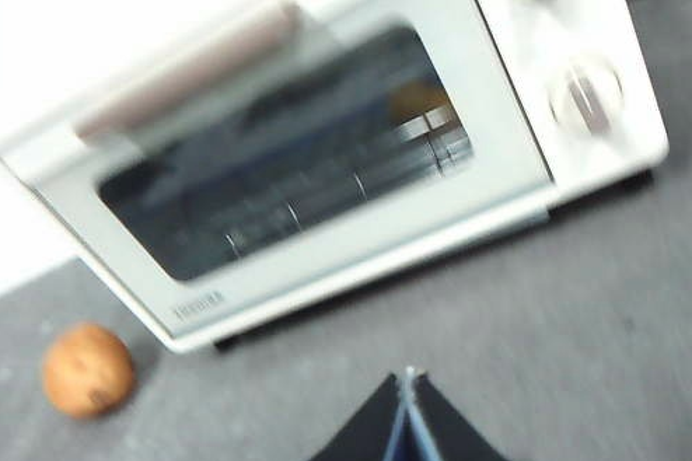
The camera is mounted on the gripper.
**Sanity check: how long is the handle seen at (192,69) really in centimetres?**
I'd put the handle seen at (192,69) at 13.3 centimetres.

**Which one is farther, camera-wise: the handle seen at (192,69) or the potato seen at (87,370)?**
The potato is more distant.

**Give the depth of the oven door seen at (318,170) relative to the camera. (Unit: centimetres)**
Looks like 37.5 centimetres.

